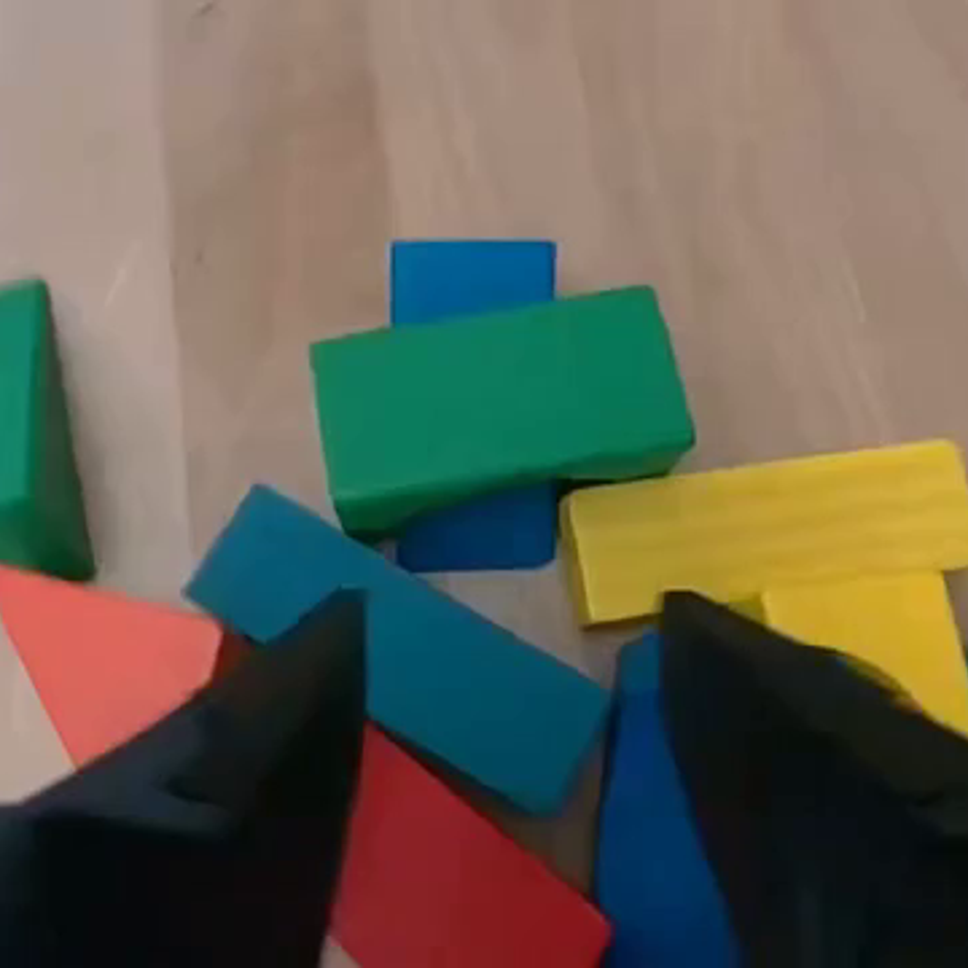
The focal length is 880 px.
Operator: Suppose the yellow block at (778, 525) stays put and the teal-blue block at (404, 654) is blown away from it. Would the teal-blue block at (404, 654) drift to the right in the photo?
[A] no [B] yes
Robot: A
Operator: If the picture were gradually cropped from its right side, which of the green block at (501, 404) or the yellow block at (778, 525) would survive longer?
[A] the green block [B] the yellow block
Robot: A
